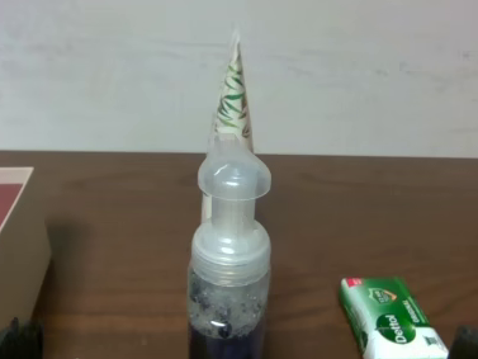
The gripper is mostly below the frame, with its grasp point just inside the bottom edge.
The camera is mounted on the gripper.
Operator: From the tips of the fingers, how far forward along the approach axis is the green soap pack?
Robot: 14.4 centimetres
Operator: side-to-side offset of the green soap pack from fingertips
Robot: Right 10.9 centimetres
